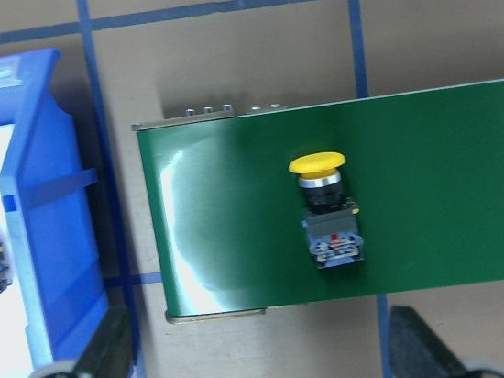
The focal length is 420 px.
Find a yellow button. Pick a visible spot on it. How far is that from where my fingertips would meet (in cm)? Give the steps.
Where the fingertips would meet: at (263, 314), depth ≈ 16.0 cm
Yellow button: at (316, 165), depth ≈ 30.1 cm
Ahead = object depth − fingertip depth = 30.1 − 16.0 = 14.1 cm
Right of the fingertips ≈ 4.9 cm
Down from the fingertips ≈ -5.5 cm
Total distance = √(ahead² + right² + down²) = √(14.1² + 4.9² + (-5.5)²) = 15.9 cm
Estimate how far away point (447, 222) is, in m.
0.319
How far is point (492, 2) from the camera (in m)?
0.367
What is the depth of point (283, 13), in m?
0.374
